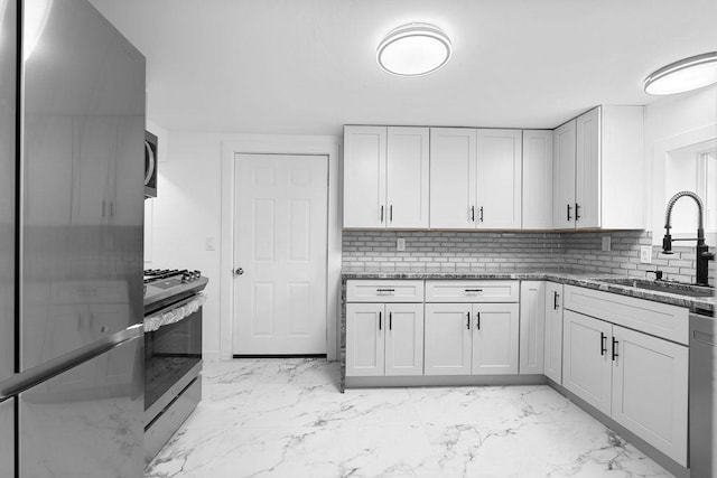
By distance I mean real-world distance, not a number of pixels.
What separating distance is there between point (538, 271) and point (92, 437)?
10.9 ft

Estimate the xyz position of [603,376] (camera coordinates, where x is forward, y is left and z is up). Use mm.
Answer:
(2225, -1536, -865)

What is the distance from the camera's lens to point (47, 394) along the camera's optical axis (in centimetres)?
85

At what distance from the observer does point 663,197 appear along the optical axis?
252 cm

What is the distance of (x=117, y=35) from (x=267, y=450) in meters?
2.01

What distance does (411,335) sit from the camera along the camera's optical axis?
2814 mm

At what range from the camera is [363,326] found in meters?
2.79

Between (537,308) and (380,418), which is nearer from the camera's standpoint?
(380,418)

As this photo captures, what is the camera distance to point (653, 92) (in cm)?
214

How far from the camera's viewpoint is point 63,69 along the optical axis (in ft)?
2.84

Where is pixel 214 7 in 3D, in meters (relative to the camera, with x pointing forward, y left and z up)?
(1.56, 0.63, 1.02)

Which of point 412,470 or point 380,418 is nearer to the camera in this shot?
point 412,470

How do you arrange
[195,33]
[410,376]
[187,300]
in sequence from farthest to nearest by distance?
[410,376], [187,300], [195,33]

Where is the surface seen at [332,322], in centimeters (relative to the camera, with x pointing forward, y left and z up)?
(347, 26, -82)

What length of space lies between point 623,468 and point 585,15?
7.36ft

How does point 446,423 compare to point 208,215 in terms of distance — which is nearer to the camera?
point 446,423

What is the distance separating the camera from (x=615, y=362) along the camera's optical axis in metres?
2.12

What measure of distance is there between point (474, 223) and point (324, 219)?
4.61ft

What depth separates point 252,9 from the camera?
5.15 feet

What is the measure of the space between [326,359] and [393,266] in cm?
111

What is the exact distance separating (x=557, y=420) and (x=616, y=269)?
1.34 meters

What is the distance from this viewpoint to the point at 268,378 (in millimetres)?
2965

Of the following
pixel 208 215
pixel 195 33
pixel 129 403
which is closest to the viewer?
pixel 129 403
